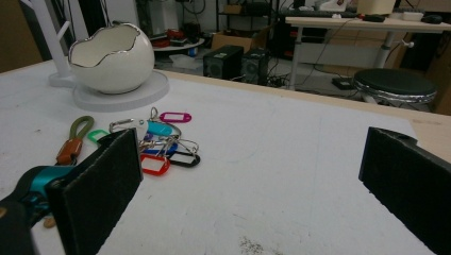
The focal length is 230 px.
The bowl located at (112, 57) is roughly 128 mm across.
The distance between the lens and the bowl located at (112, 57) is 339 mm.
